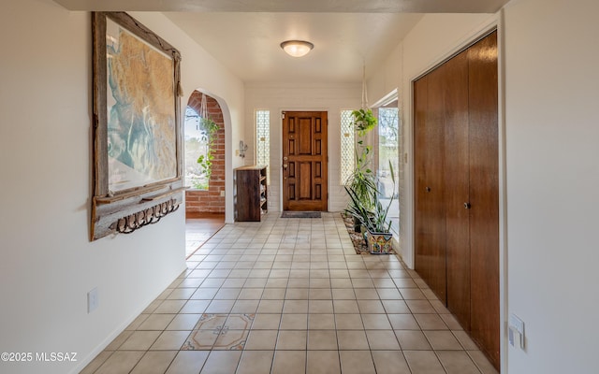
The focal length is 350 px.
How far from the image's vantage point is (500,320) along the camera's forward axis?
192cm

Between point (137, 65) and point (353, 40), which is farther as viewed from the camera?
point (353, 40)

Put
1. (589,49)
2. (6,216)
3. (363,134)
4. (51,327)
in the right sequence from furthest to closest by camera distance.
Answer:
(363,134)
(51,327)
(6,216)
(589,49)

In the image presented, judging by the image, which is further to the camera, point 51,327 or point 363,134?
point 363,134

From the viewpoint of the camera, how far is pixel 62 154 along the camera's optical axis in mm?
1846

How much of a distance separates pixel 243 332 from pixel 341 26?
2982 mm

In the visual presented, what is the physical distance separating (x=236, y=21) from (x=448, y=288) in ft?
10.1

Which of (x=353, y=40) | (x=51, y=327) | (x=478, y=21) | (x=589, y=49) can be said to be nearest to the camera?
(x=589, y=49)

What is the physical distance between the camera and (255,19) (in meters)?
3.33

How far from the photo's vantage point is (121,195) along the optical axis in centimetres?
232

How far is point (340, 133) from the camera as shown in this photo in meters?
6.98

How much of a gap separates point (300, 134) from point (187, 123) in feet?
7.34

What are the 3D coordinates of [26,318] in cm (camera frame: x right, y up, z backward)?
(-125, -60, -160)

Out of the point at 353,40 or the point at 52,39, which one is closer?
the point at 52,39

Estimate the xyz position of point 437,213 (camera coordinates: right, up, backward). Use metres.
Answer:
(1.17, -0.23, -2.95)

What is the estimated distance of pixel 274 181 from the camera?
7098 mm

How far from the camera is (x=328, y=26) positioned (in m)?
3.54

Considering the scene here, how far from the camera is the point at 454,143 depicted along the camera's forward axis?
8.41 feet

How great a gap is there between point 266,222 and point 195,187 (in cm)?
191

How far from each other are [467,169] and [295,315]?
163 cm

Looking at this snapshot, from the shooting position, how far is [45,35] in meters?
1.73

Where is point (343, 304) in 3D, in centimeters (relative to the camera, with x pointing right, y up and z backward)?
(36, -96, -285)

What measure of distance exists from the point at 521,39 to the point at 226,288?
2828 millimetres
